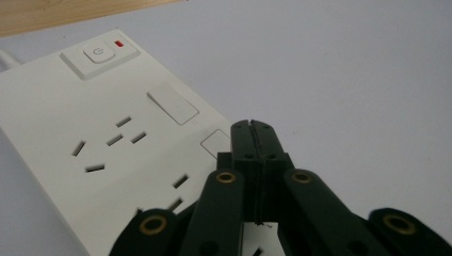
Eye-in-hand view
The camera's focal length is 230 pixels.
Q: Give me the range from the camera to the red indicator.
A: 14.8 cm
Q: Find the distance between the power switch and the camera.
A: 13.9 cm
Q: Width of the rectangular cover please.
A: 1.4 cm
Q: Guess how far the socket group is from the lens.
A: 11.0 cm
